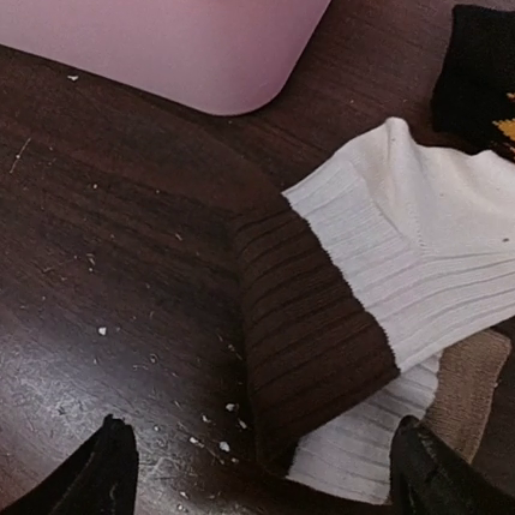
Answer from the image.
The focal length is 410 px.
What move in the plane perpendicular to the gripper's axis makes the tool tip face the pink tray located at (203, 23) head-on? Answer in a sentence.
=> To center the pink tray on the tool axis, the gripper moves 0.016 m to the left and 0.096 m up.
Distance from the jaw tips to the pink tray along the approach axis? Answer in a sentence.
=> Moving straight along its axis, the tool tip reaches the level of the pink tray after 0.052 m.
